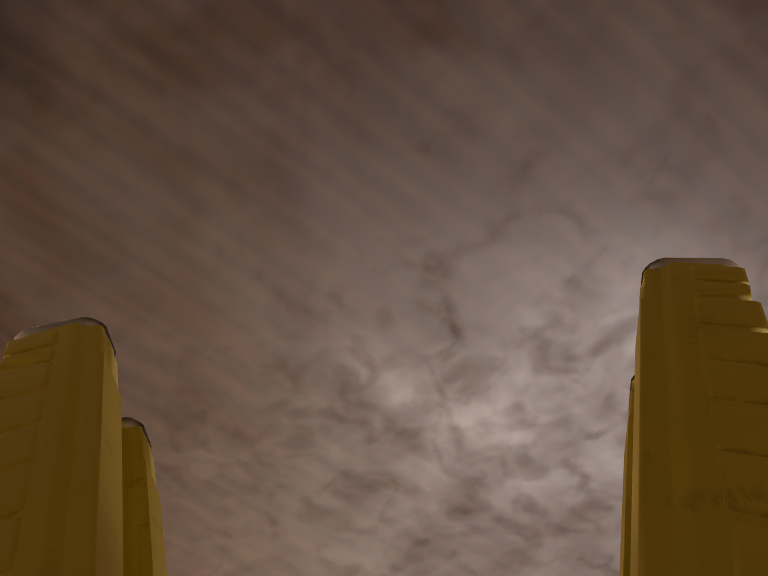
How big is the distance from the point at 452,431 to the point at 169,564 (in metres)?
0.231

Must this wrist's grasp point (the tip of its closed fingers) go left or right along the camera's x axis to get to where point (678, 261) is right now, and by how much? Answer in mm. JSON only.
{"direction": "right", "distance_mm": 66}

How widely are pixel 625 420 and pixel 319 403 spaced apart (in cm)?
19.1

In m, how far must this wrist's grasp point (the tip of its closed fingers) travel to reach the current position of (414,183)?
0.168

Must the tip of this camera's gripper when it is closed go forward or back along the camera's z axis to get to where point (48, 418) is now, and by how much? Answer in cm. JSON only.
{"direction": "back", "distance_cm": 4.4}

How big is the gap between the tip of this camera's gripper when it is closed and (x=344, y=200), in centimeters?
16.8

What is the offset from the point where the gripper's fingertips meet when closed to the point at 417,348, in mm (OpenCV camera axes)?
(21, 16, 195)

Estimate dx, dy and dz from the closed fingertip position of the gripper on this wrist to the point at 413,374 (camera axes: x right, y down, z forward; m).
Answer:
(0.019, 0.033, 0.203)

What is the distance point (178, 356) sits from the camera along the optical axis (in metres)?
0.341

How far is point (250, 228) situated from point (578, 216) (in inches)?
6.75

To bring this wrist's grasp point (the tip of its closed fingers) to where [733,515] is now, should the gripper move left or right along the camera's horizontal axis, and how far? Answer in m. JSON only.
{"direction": "right", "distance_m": 0.043}

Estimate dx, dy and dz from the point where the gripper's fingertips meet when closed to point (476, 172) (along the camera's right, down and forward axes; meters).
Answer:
(0.048, -0.077, 0.148)

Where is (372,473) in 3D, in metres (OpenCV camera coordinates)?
(-0.008, 0.122, 0.383)

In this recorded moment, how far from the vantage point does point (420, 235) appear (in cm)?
30.9

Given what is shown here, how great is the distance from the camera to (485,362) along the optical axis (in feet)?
1.132

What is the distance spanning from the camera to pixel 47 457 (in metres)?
0.092

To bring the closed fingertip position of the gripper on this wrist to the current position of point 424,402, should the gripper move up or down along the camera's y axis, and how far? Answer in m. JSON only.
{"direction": "down", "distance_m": 0.051}

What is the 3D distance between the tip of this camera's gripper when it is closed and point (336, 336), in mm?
192

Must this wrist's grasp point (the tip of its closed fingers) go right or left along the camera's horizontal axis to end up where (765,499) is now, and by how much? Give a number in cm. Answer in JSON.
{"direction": "right", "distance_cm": 4.7}

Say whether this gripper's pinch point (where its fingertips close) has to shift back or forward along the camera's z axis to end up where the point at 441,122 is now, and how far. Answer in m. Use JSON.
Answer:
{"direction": "forward", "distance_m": 0.137}
